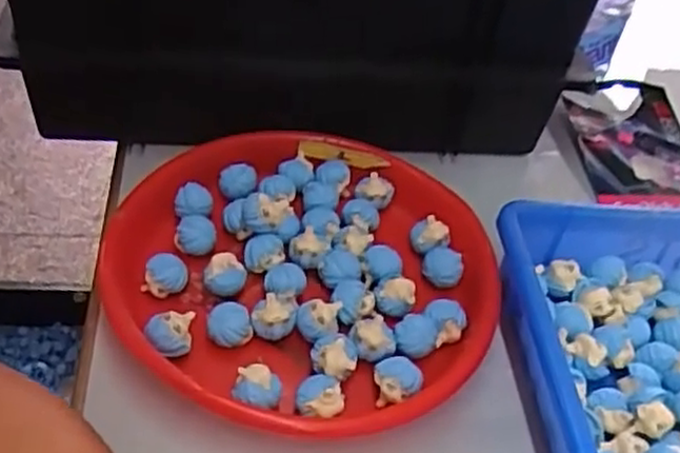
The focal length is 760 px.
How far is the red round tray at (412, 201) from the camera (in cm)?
50.9
